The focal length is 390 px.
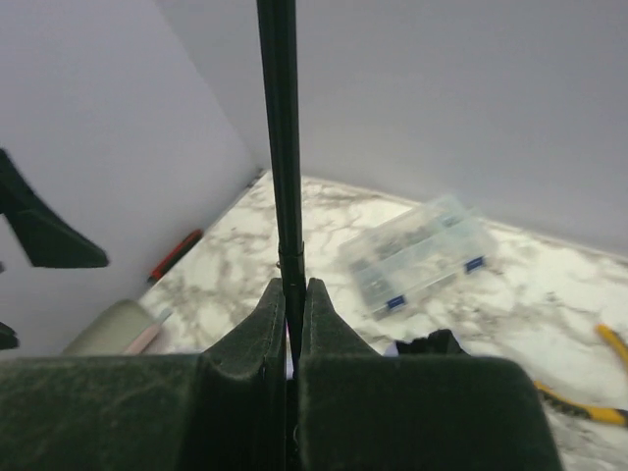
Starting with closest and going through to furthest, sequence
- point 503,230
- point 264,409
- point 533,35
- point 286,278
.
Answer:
point 264,409
point 286,278
point 533,35
point 503,230

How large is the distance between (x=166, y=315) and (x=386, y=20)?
61.0 centimetres

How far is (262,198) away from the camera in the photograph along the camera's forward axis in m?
0.863

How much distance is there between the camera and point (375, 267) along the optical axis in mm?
565

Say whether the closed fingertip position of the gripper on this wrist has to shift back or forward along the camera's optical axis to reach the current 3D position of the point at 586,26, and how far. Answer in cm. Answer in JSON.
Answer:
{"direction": "forward", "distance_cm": 19.8}

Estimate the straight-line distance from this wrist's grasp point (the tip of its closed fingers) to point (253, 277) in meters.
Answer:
0.572

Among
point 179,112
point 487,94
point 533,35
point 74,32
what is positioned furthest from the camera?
point 179,112

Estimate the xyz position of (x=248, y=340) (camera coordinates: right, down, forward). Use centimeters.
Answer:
(-1.5, 2.3, 8.7)

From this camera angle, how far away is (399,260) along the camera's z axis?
561 mm

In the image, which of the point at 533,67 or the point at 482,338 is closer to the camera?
the point at 533,67

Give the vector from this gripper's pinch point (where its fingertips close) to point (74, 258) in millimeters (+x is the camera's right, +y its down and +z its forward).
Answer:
(-196, -2, 169)

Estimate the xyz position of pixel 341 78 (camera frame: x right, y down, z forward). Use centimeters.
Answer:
(3.8, -24.1, 58.1)

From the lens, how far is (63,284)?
726 mm

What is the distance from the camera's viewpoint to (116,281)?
798 millimetres

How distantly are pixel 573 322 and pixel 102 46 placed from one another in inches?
33.05

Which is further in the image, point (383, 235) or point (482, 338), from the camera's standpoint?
point (383, 235)

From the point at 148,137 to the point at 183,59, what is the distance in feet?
0.573

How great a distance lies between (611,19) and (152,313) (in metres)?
0.785

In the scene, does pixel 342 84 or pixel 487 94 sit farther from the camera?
pixel 342 84

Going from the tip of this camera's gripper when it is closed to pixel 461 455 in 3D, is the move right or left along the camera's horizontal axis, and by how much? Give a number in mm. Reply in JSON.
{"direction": "right", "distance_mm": 17}

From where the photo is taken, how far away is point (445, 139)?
546mm

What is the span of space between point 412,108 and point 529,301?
11.93 inches

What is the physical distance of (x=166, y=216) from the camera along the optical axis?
33.15 inches

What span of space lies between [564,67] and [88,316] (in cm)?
87.8

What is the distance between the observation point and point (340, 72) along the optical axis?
0.572m

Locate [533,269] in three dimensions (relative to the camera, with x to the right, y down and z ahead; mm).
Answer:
(296, 43, 522)

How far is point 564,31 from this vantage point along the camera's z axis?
0.360 meters
